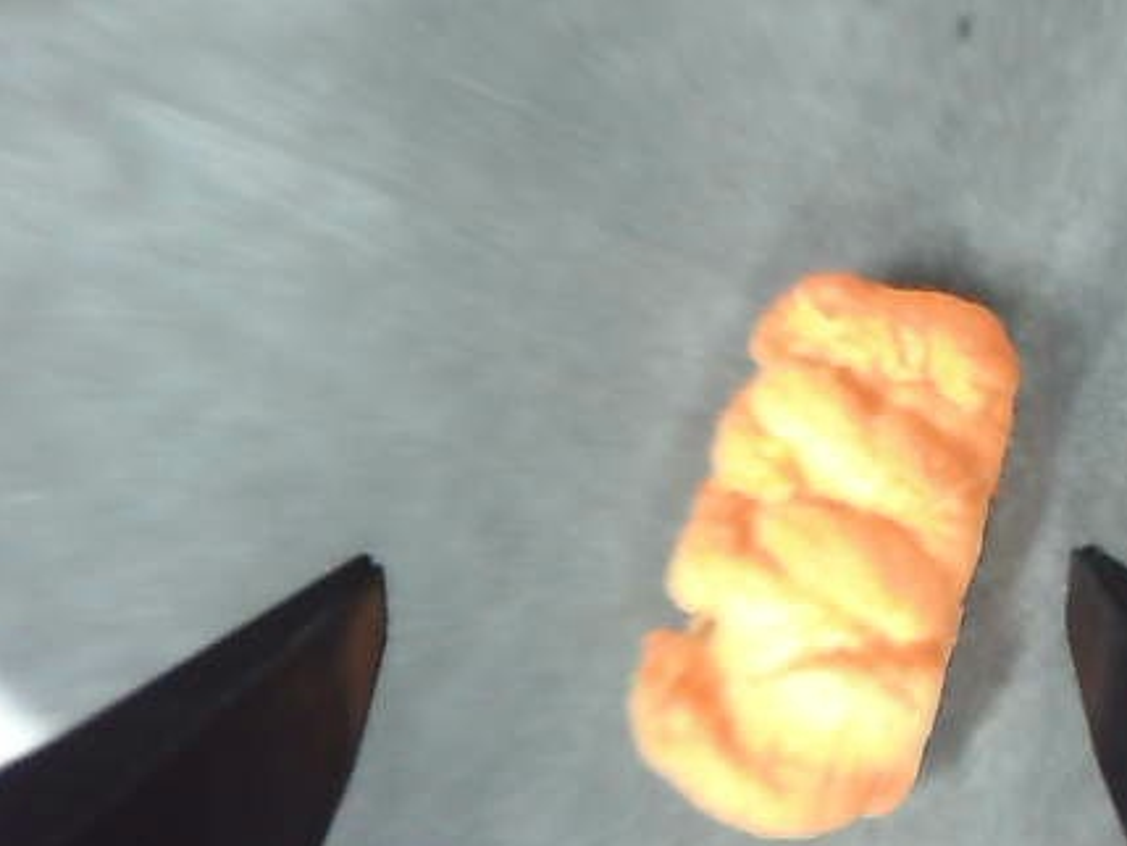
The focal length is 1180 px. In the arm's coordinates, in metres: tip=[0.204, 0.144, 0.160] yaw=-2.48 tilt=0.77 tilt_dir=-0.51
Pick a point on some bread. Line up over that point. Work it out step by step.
Bread: at (831, 547)
Where the gripper would land: (930, 646)
Gap right in the picture ≈ -0.016 m
Gap up in the picture ≈ 0.017 m
Picture right, in the arm's axes = (cos(yaw), sin(yaw)) = (cos(-2.48), sin(-2.48)) = (-0.789, -0.614)
Picture up, in the arm's axes = (-sin(yaw), cos(yaw)) = (0.614, -0.789)
Move = gap right · picture right + gap up · picture up = -0.016 · (-0.789, -0.614) + 0.017 · (0.614, -0.789) = (0.023, -0.004) m
Goal = tip + move = (0.204, 0.144) + (0.023, -0.004) = (0.227, 0.140) m
Distance to move = √(0.023² + (-0.004)²) = 0.023 m
Lined up before moving (within 0.02 m)? 0.023 ≥ 0.02, so no
